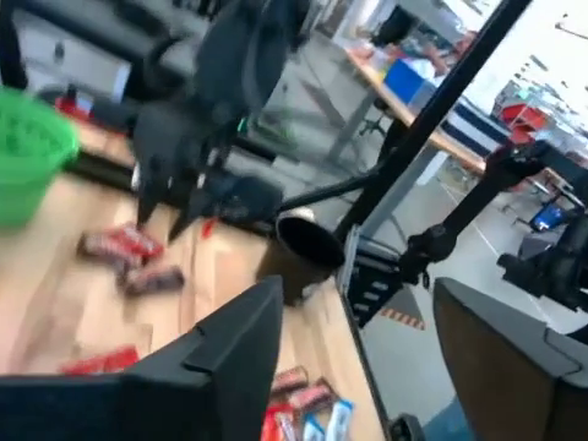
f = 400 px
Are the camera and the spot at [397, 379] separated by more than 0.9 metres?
yes
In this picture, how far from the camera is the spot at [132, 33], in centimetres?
That's 97.0 centimetres.
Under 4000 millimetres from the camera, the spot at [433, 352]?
yes
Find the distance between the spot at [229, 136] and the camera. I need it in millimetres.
Its depth is about 377 millimetres.
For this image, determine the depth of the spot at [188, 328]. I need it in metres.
The spot at [188, 328] sits about 0.581 metres away.
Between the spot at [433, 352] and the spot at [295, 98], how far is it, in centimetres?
Around 282.0 centimetres, point to point.
